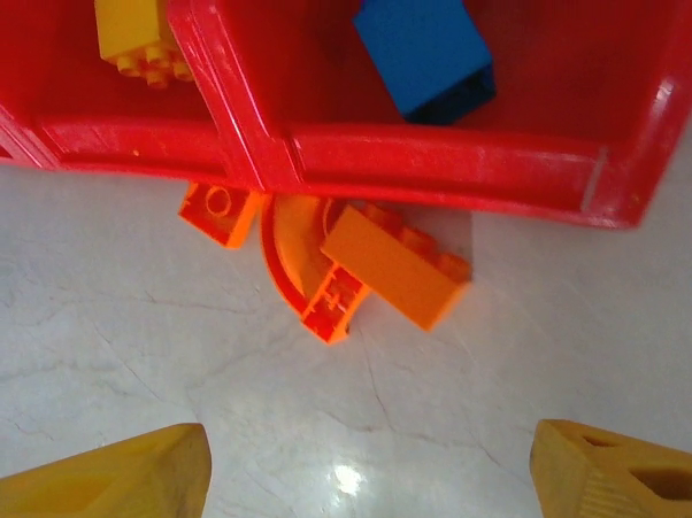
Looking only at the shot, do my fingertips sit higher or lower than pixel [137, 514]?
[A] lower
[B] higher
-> B
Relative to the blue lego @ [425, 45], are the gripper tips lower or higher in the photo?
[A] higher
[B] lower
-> B
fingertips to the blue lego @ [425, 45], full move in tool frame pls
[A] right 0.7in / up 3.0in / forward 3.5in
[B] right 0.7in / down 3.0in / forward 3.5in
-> A
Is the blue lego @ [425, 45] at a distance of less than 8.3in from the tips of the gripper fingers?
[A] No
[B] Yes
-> B
